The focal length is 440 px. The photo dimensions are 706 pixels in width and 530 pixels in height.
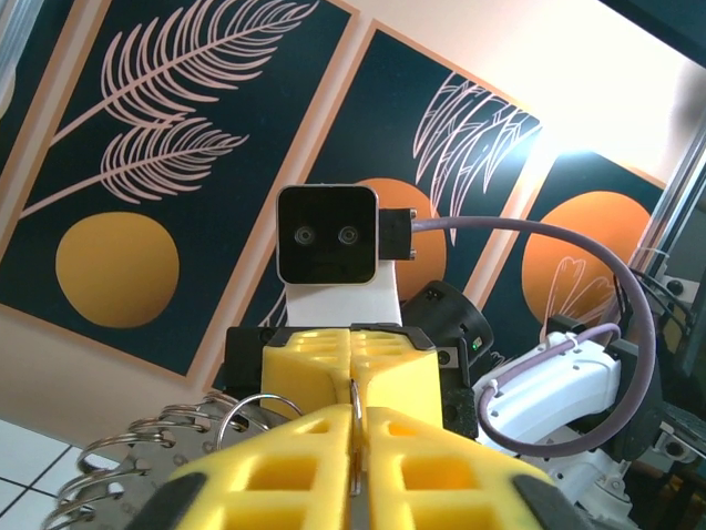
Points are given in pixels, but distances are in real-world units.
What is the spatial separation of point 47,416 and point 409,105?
2.370 ft

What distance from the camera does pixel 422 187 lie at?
0.700 metres

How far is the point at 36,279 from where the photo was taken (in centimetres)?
64.3

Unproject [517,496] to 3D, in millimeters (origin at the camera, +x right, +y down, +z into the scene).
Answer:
(22, 31, 59)

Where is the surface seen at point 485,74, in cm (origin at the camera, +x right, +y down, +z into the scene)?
(21.1, -30.1, 69.2)

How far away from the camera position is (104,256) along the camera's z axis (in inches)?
25.66

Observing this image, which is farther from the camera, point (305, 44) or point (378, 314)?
point (305, 44)

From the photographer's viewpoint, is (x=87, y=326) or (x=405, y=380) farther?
(x=87, y=326)

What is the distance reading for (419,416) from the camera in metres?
0.111

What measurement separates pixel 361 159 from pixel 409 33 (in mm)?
204

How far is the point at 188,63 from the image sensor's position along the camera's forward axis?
0.636m

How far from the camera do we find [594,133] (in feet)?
2.383

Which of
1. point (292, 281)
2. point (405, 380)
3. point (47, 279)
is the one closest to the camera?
point (405, 380)

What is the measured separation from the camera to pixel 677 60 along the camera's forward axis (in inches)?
28.75

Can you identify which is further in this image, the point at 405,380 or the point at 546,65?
the point at 546,65

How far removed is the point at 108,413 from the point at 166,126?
44.1 cm

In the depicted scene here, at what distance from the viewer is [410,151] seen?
691 mm

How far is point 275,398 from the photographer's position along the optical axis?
0.114 m

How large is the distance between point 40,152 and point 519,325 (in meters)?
0.791

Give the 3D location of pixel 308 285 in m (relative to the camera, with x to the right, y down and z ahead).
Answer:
(-0.019, 0.009, 0.190)

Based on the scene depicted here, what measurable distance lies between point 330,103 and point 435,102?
6.45 inches

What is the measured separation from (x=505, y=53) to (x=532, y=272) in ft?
1.166

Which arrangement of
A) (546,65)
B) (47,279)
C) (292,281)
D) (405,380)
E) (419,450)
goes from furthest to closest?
(546,65), (47,279), (292,281), (405,380), (419,450)
